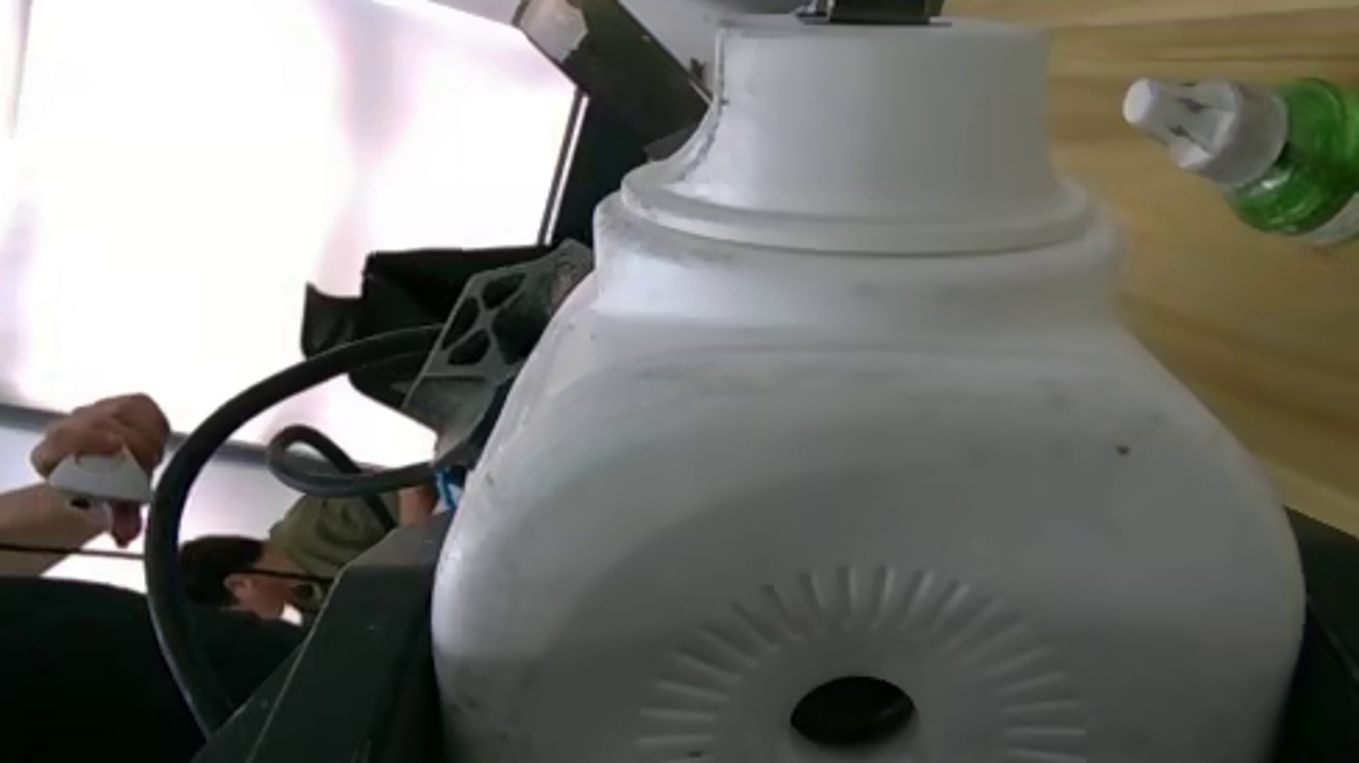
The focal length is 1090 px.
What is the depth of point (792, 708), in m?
0.068
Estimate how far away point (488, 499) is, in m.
0.064
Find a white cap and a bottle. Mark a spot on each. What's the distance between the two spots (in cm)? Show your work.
White cap: pixel (1221, 129), depth ≈ 29.7 cm
Bottle: pixel (1307, 157), depth ≈ 30.2 cm
Gap in the image plane ≈ 2.7 cm
Depth gap = 30.2 - 29.7 = 0.5 cm
Total distance = √(gap in the image plane² + depth gap²) = √(2.7² + 0.5²) = 2.7 cm
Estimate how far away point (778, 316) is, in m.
0.064
